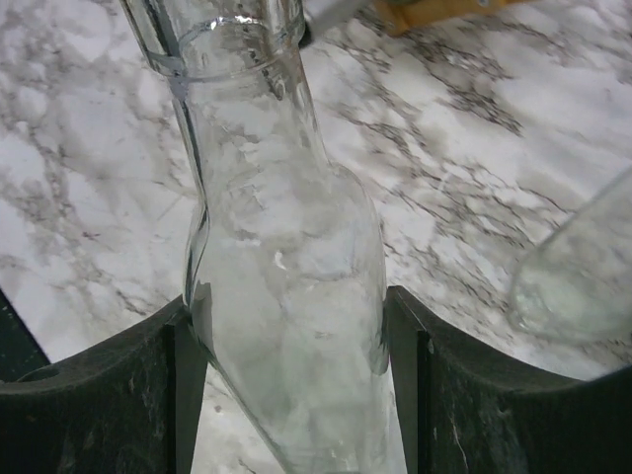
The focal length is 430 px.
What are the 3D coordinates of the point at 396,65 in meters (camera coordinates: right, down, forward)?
(0.070, -0.149, 0.371)

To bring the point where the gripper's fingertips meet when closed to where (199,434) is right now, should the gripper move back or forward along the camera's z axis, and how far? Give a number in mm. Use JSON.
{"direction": "forward", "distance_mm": 132}

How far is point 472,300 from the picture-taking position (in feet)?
0.971

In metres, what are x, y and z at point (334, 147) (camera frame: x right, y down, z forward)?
(0.015, -0.072, 0.348)

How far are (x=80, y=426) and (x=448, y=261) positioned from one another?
0.277 metres

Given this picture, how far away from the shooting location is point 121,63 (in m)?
0.398

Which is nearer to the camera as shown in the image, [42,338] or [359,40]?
[42,338]

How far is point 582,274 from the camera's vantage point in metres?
0.294

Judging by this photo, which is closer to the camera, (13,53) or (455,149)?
(455,149)

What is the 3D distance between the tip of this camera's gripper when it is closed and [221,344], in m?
0.041

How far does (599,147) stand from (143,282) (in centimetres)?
36.5

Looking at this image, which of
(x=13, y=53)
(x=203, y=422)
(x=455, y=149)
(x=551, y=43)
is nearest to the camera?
(x=203, y=422)

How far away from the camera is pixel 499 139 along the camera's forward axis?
0.339 meters

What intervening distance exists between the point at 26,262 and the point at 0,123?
14.4 cm

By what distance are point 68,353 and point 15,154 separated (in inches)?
7.44

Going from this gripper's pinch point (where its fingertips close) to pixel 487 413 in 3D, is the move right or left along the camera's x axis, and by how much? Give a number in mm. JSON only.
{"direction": "right", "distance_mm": 29}

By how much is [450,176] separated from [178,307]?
10.38 inches

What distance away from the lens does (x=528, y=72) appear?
0.358 metres

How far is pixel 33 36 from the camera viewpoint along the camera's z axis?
16.57 inches

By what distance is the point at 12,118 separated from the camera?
387 millimetres

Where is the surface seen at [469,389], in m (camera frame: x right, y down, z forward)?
(0.025, 0.024, 0.068)

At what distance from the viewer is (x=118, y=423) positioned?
7.5 centimetres

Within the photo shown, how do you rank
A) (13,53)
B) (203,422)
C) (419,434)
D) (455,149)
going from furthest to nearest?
(13,53) > (455,149) > (203,422) > (419,434)

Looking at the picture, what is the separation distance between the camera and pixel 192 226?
1.082ft

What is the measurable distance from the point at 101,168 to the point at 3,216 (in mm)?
88

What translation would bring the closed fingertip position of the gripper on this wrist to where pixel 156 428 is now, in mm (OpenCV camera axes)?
(-30, 22, -57)

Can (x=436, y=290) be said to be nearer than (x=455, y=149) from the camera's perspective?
Yes
